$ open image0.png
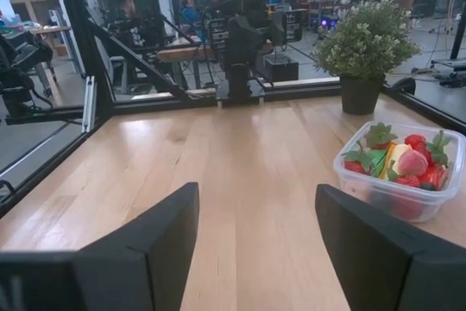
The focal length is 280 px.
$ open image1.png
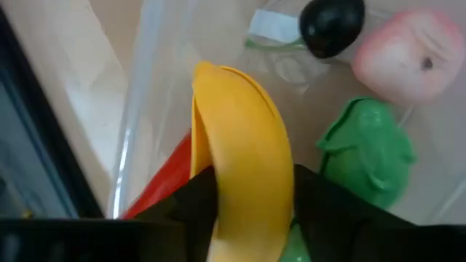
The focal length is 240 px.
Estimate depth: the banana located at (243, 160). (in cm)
~9 centimeters.

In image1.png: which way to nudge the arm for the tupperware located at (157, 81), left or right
Left.

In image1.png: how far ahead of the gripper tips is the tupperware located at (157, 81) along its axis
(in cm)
~6 centimeters.

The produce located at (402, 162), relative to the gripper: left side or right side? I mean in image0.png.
Right.

